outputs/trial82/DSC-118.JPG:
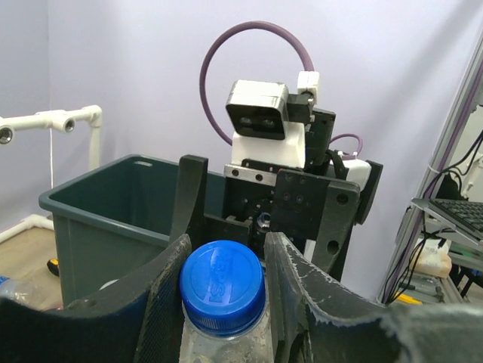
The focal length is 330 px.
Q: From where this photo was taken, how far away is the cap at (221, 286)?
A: 0.109 meters.
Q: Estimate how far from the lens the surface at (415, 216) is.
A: 0.777 meters.
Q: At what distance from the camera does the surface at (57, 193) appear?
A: 0.469 meters.
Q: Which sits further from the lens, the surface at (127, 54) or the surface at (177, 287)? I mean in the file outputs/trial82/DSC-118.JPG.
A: The surface at (127, 54).
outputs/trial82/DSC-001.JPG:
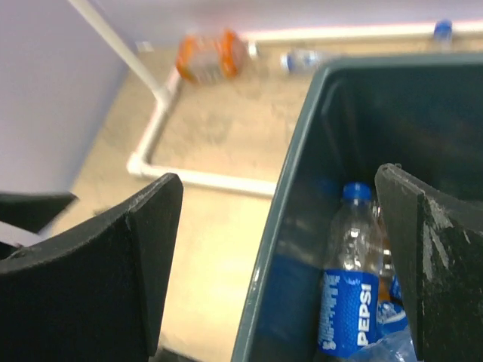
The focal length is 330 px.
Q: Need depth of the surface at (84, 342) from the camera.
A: 0.084 meters.
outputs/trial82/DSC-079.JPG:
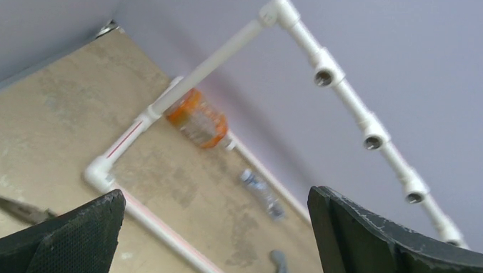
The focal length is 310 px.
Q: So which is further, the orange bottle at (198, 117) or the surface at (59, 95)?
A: The orange bottle at (198, 117).
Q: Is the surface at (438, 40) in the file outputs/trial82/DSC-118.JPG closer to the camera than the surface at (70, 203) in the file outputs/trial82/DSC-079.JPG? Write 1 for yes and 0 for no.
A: 0
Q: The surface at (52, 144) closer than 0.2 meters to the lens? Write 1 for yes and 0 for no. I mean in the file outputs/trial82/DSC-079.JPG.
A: 0
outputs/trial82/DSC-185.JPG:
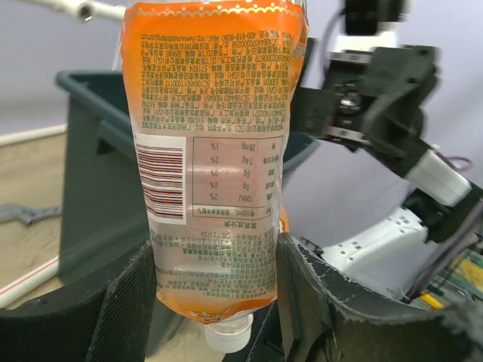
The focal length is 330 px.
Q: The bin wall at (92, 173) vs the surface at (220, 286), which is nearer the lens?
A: The surface at (220, 286).
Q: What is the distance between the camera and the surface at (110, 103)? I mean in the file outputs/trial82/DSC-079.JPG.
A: 0.646 meters.
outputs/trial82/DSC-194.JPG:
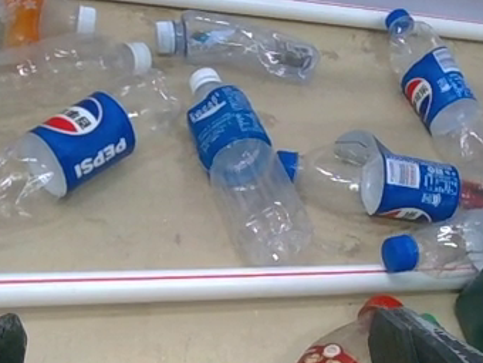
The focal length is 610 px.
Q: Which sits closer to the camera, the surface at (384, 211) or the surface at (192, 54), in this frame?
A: The surface at (384, 211).
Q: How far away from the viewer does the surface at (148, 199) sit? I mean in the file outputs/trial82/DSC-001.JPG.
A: 0.115 meters.
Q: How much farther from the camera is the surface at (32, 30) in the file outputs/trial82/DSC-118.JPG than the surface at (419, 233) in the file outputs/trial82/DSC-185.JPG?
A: 0.238 meters.
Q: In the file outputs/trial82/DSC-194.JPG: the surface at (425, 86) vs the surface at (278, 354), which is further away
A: The surface at (425, 86).
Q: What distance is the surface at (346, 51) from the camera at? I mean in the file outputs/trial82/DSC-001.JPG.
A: 0.577 meters.
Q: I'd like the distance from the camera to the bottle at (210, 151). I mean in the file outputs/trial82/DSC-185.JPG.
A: 0.120 meters.
